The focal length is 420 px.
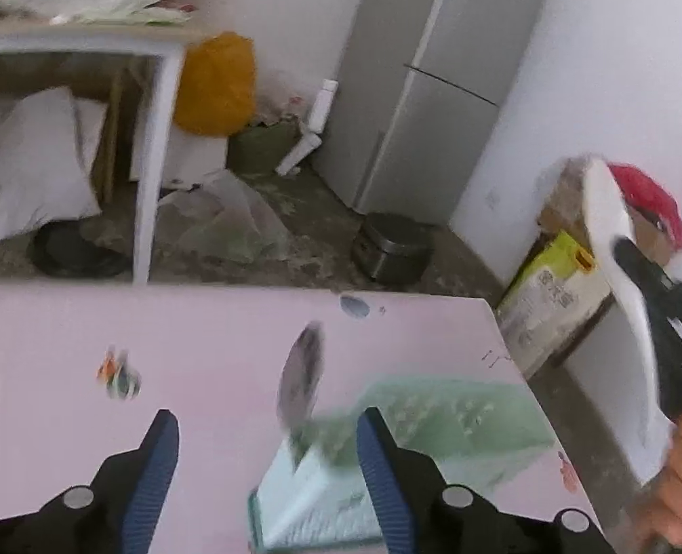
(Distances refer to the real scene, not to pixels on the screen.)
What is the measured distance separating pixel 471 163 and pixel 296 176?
91.5 cm

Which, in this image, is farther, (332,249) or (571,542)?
(332,249)

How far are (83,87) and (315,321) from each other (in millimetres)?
1380

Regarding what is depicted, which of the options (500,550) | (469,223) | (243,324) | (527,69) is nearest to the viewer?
(500,550)

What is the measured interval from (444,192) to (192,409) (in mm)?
1959

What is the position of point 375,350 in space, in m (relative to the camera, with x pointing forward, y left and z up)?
(0.485, -0.042, -0.085)

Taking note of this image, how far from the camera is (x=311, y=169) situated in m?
2.253

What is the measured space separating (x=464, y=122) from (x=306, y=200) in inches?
33.63

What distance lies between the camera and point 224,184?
124.1cm

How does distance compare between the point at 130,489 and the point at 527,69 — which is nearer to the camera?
the point at 130,489

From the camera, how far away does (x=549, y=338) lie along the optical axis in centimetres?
122.9

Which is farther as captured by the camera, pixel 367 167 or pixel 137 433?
pixel 367 167

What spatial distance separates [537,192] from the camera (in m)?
1.411

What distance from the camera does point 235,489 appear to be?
0.285m

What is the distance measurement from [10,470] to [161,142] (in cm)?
69.4

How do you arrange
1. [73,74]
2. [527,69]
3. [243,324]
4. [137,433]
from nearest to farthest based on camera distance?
[137,433], [243,324], [73,74], [527,69]

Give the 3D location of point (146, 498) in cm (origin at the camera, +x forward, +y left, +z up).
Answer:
(7.1, 3.9, -4.6)

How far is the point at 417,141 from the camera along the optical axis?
1.803 meters

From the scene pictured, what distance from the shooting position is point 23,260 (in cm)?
99.4

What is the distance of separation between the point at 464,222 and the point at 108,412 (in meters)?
2.158

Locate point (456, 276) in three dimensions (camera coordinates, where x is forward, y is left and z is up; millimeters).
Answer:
(1895, -540, 10)

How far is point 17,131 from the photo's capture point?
37.25 inches

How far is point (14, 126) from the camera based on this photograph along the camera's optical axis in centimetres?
93.2
